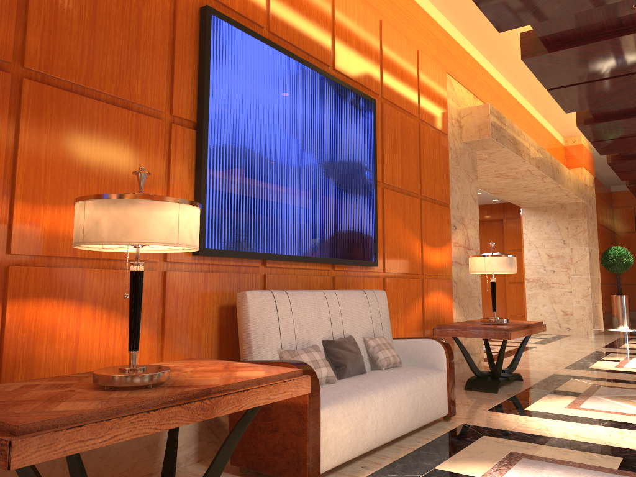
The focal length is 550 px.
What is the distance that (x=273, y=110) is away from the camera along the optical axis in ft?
11.9

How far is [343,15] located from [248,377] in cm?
336

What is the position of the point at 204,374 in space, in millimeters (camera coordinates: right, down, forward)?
(-465, 644, 2247)

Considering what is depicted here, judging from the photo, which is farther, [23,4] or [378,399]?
[378,399]

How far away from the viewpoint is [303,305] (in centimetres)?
338

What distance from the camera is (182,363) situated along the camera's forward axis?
257cm

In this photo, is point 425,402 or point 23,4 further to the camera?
point 425,402

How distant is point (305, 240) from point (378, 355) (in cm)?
93

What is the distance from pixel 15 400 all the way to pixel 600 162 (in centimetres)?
1512

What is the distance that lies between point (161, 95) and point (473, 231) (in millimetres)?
4899

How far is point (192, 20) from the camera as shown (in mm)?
3166

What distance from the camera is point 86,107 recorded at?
2576 millimetres

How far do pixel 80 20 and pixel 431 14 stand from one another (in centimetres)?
462

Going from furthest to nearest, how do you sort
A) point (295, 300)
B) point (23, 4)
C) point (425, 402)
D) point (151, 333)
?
point (425, 402) → point (295, 300) → point (151, 333) → point (23, 4)

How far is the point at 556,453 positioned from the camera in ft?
10.5

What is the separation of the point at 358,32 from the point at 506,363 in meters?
4.64

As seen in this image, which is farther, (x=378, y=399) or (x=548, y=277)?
(x=548, y=277)

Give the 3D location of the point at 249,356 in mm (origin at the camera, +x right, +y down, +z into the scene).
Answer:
(-368, 756, 2978)

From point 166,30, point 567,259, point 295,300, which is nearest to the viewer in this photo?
point 166,30

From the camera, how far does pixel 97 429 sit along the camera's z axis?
1563mm

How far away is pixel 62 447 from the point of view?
1476 millimetres

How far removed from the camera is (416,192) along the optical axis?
5.48 metres

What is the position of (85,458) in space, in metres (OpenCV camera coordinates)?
(-1.06, 1.10, 2.50)
